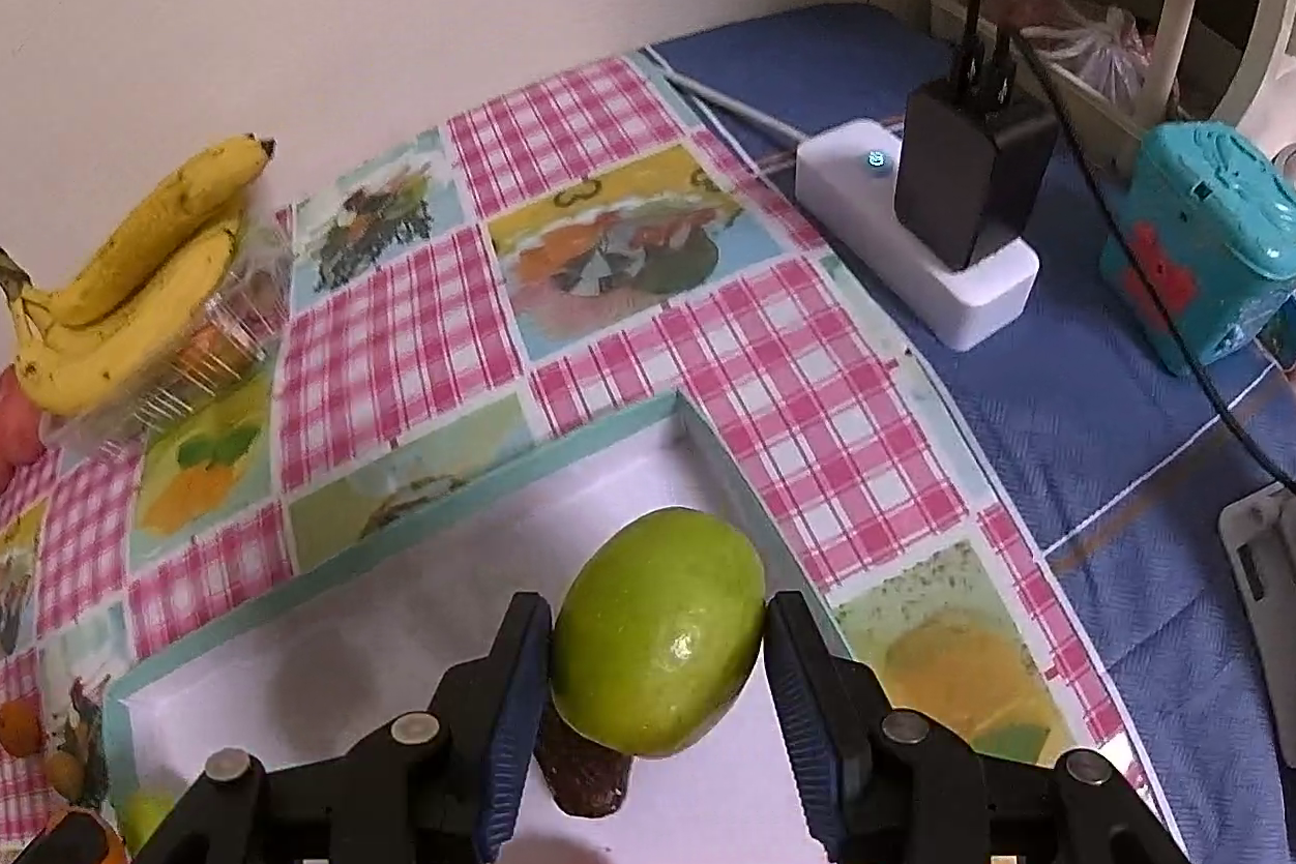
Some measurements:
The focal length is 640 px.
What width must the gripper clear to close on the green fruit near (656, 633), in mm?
37 millimeters.
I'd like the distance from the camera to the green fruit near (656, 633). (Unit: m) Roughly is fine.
0.11 meters.
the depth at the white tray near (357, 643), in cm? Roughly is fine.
21 centimeters.
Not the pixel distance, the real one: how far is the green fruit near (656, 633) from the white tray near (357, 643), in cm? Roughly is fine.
16 centimeters.
